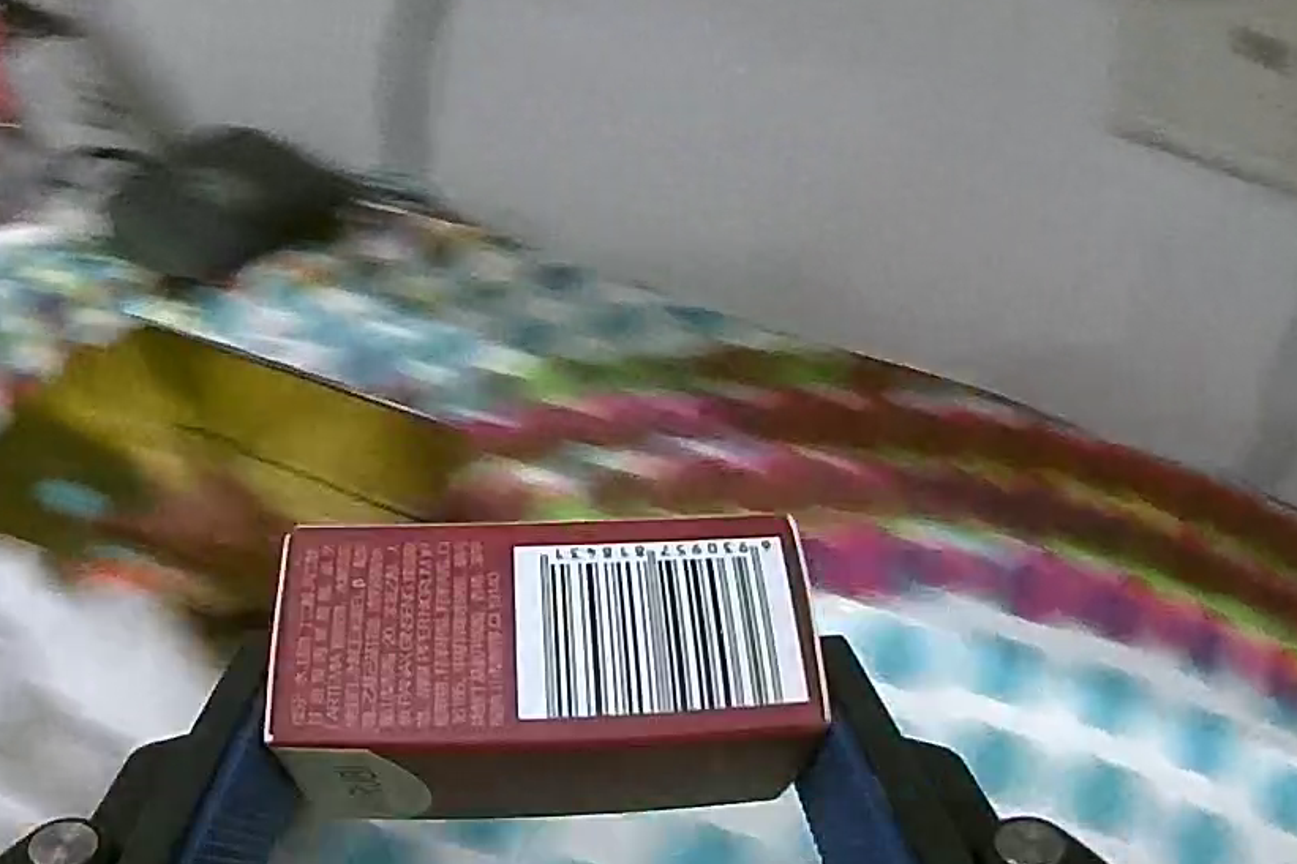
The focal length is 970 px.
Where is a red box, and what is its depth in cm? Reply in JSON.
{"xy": [454, 668], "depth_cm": 10.2}
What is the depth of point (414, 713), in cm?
9.9
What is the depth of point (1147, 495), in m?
0.301
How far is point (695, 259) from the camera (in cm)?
40.2
